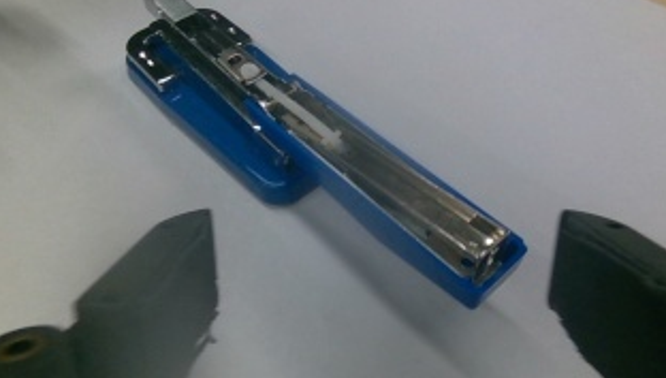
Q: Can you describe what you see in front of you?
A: A blue and metal stapler lies opened out on a plain whitish surface, with my two dark gripper fingers on either side of the view.
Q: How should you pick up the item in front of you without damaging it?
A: Grip it gently across its blue body, since its hinged parts may swing as it is lifted.
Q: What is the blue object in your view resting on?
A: A plain whitish surface.
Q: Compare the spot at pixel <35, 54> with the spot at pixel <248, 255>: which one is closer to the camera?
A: spot at pixel <248, 255>
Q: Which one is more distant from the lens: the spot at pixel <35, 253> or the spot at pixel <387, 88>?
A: spot at pixel <387, 88>
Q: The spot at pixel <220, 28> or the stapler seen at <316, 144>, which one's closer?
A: stapler seen at <316, 144>
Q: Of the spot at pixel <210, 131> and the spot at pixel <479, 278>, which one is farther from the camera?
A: spot at pixel <210, 131>
